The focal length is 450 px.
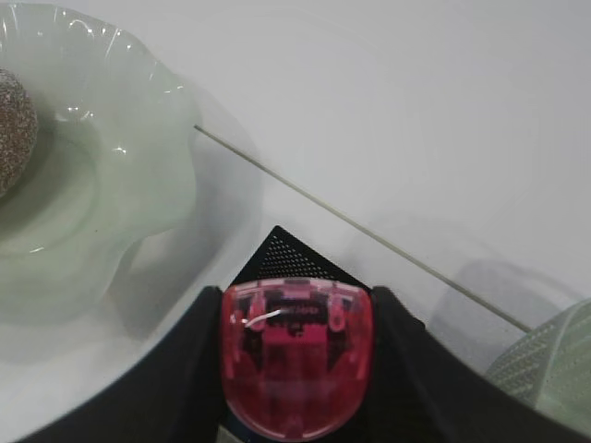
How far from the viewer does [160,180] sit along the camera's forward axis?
275 millimetres

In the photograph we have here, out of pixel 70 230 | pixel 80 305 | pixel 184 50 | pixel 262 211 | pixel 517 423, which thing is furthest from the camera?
pixel 184 50

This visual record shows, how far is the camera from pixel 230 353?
104 mm

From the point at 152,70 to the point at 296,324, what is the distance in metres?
0.24

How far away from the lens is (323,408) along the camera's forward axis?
0.360 ft

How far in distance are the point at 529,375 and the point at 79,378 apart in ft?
0.72

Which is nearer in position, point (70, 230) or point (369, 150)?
point (70, 230)

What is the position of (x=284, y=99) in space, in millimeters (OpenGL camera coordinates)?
(-10, 86, -374)

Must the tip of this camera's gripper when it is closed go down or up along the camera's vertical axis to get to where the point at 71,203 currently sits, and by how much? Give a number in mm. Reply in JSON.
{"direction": "up", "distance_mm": 26}

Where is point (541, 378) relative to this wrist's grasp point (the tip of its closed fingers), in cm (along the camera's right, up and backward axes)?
(10.4, -4.8, -7.1)

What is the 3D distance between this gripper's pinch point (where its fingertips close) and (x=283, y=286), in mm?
14

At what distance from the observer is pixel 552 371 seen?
27.3 cm

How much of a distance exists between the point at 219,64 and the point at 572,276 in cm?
32.0

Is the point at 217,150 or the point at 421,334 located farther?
the point at 217,150

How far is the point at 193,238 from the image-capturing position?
0.29 metres

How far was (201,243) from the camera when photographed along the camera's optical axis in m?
0.29

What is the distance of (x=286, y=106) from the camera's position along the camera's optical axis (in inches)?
14.56

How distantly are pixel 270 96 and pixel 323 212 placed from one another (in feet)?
0.37

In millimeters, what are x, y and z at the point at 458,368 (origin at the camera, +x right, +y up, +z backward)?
(28, -29, -80)

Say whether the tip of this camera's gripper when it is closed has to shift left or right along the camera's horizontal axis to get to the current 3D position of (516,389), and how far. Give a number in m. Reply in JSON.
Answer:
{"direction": "right", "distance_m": 0.100}

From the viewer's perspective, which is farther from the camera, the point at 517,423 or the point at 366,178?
the point at 366,178

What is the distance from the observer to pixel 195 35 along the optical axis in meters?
0.39

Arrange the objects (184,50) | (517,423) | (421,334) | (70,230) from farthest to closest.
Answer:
(184,50) > (70,230) > (421,334) > (517,423)

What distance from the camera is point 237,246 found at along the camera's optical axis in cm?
29.6

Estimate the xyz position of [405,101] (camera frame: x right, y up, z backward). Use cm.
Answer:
(9.5, 9.0, -39.9)

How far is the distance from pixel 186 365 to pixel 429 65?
1.352 feet

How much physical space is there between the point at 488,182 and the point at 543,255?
6.9 centimetres
